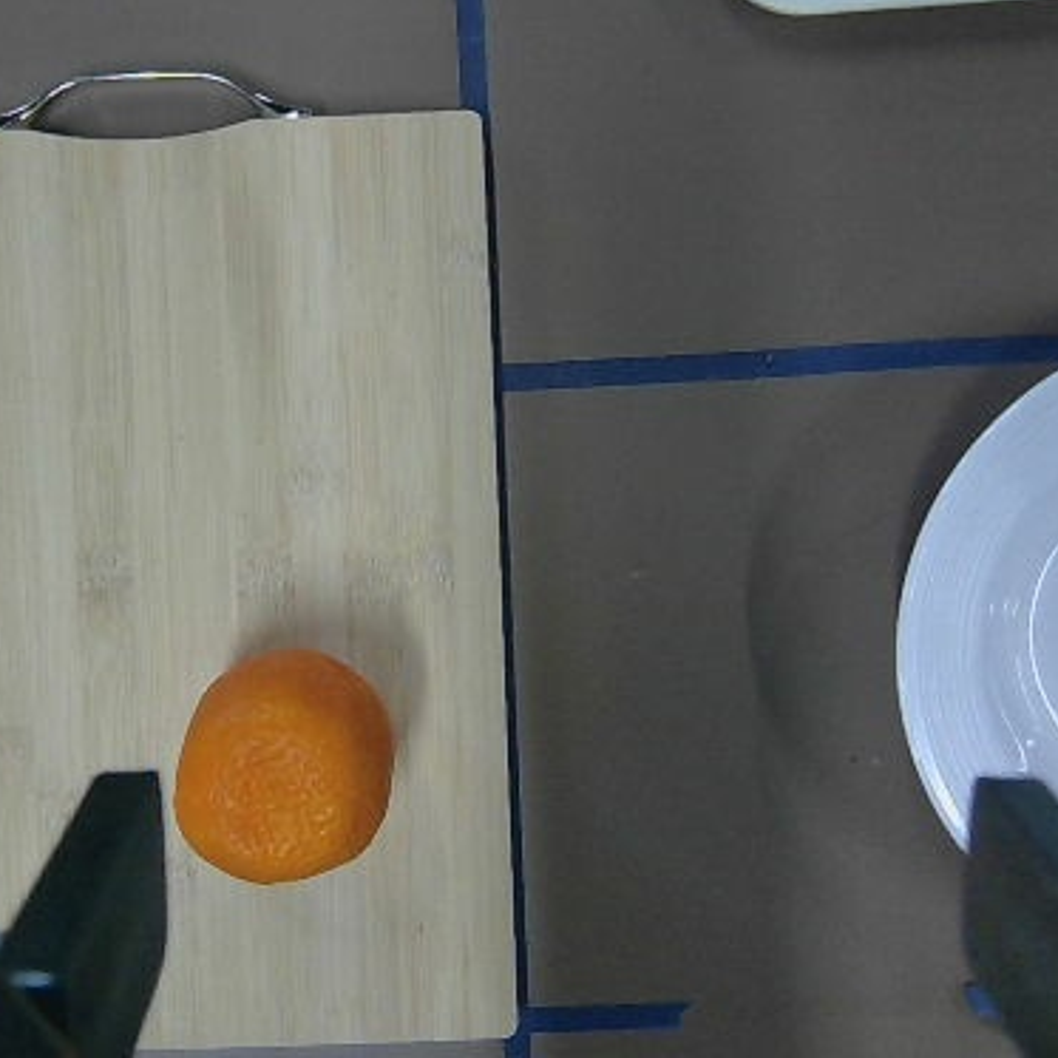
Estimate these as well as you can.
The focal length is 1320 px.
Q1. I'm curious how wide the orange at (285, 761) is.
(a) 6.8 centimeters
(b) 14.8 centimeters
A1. (a) 6.8 centimeters

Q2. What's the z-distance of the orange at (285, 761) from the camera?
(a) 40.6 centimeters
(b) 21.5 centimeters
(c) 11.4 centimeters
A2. (a) 40.6 centimeters

